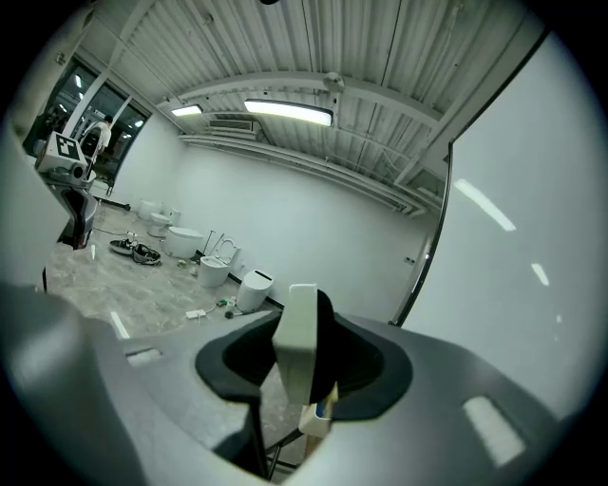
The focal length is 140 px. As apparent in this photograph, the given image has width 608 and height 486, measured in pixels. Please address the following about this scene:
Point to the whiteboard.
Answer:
[532, 237]

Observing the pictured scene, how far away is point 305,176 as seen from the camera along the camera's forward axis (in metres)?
2.58

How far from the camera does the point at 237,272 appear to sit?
8.544ft

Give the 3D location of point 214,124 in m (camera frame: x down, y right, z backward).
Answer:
(-2.470, -1.894, -2.185)

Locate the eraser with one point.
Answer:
(296, 353)

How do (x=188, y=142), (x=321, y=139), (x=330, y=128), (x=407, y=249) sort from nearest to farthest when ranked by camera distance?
(x=330, y=128)
(x=321, y=139)
(x=407, y=249)
(x=188, y=142)

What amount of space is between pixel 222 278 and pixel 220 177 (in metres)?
2.29

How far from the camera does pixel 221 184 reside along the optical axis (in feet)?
9.24

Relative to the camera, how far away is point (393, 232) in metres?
2.28

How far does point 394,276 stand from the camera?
7.248 feet

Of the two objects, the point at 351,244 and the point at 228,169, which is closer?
the point at 351,244

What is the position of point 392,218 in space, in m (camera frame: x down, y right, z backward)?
(-0.427, 1.566, -2.303)

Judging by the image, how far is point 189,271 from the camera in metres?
1.96

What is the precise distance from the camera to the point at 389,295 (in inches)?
86.16

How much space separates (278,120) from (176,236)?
262.2 centimetres

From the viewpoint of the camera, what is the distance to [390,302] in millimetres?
2174

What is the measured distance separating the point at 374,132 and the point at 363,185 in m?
0.81

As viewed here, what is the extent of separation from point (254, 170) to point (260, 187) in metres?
0.47

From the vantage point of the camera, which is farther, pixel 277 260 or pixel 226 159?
pixel 226 159

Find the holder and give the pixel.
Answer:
(316,420)
